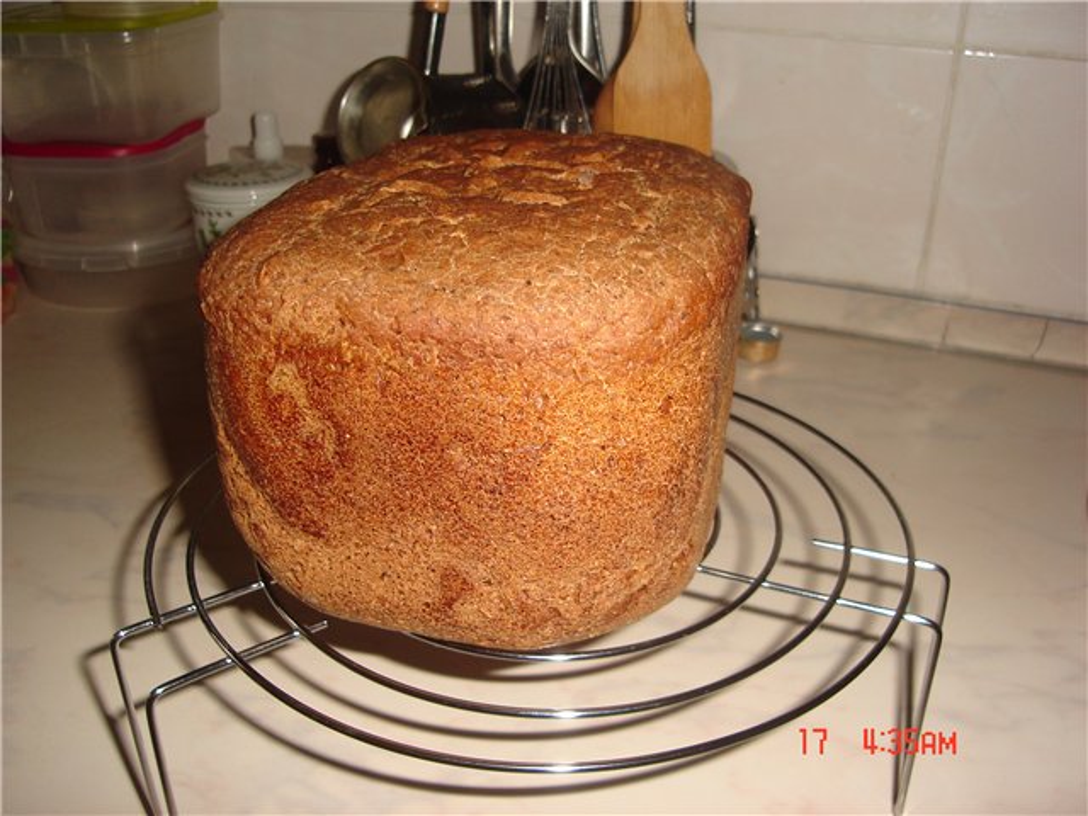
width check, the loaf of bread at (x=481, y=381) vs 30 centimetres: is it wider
no
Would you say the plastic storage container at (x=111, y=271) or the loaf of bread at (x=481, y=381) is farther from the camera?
the plastic storage container
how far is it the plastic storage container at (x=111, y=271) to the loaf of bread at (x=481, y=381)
around 39.7 centimetres
